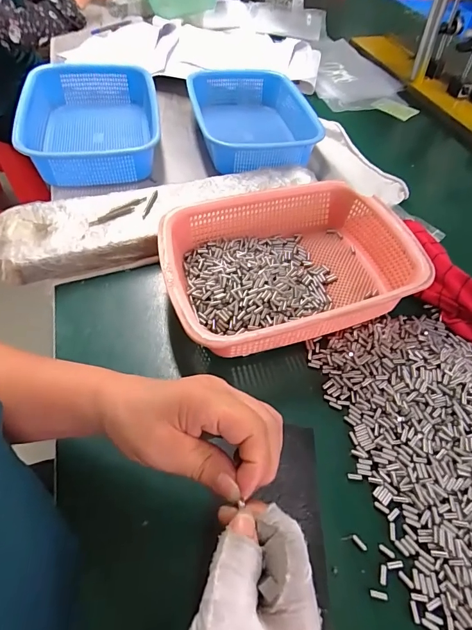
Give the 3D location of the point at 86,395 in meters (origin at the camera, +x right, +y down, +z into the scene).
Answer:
(-0.104, 0.054, 0.291)

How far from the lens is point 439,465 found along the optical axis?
0.376 m

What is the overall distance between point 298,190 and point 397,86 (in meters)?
0.616

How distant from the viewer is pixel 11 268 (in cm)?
46.4

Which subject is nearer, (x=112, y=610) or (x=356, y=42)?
(x=112, y=610)

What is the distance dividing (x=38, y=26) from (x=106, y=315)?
863 millimetres

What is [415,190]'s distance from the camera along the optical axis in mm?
657

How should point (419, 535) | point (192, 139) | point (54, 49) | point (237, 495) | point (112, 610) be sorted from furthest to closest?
point (54, 49)
point (192, 139)
point (419, 535)
point (112, 610)
point (237, 495)

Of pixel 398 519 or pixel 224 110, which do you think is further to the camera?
pixel 224 110

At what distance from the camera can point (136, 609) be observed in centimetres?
30.9

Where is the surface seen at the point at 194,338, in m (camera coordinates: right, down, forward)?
(-0.038, 0.019, 0.381)

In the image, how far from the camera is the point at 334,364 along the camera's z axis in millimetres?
438

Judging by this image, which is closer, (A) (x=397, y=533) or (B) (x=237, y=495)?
(B) (x=237, y=495)

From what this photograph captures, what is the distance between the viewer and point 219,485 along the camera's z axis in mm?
258

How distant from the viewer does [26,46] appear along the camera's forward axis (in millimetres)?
901

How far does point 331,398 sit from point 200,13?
1.081 m

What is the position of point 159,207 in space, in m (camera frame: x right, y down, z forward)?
(-0.104, -0.153, 0.533)

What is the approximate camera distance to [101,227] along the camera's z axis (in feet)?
1.640

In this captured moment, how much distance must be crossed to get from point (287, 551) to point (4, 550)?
145mm

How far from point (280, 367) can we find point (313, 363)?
0.124 ft

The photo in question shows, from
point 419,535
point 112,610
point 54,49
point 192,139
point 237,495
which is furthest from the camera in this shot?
point 54,49

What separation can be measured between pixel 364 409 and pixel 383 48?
1046mm

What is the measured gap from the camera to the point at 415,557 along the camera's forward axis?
34.1cm
